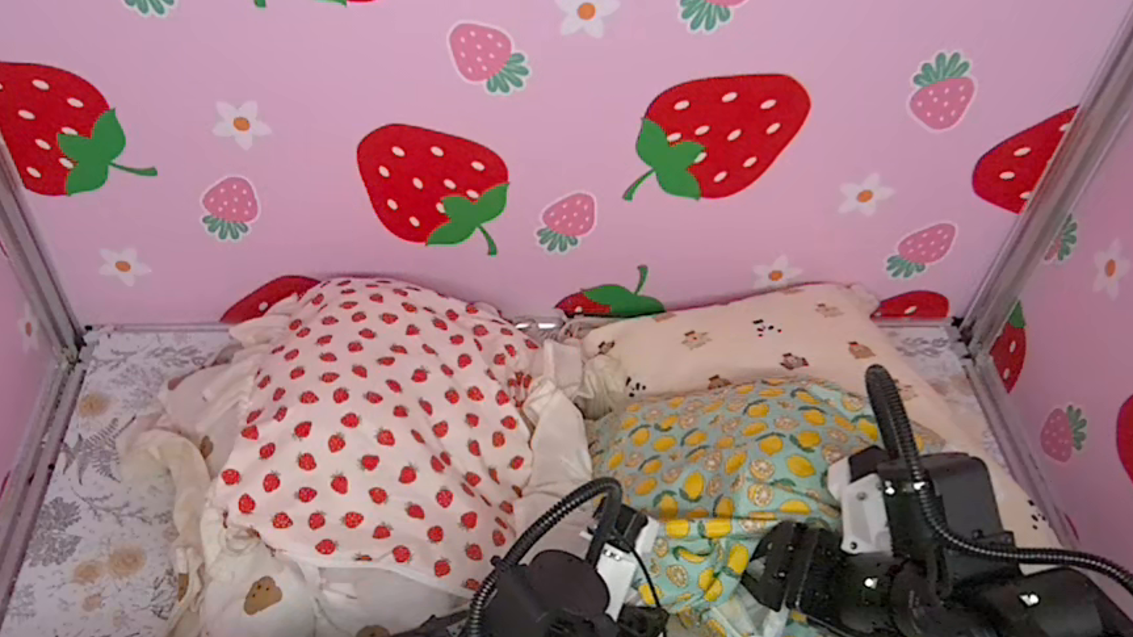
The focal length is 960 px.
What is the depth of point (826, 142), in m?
1.08
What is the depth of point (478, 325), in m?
1.08
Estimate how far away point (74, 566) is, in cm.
102.6
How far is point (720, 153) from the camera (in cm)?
109.4
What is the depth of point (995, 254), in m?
1.19
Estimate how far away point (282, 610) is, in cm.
88.7
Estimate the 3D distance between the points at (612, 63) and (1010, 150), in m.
0.47
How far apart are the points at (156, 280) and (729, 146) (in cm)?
72.2
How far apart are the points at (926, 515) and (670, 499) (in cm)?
25.9
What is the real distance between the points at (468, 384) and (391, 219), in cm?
29.8
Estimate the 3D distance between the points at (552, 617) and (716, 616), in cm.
24.4
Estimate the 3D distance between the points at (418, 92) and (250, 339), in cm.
33.8
